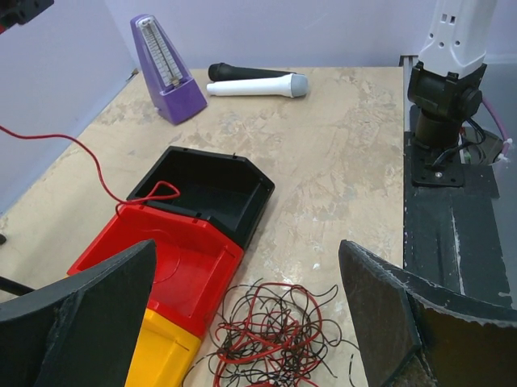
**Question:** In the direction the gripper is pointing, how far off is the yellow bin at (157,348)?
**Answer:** 3.5 cm

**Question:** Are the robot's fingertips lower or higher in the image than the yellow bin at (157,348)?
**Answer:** Higher

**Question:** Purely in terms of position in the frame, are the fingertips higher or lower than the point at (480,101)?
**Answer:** Lower

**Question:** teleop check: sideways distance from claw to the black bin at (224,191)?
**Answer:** 5.5 cm left

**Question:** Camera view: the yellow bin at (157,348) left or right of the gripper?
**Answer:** Left

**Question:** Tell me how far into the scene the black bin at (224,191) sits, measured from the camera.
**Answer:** 53.4 cm

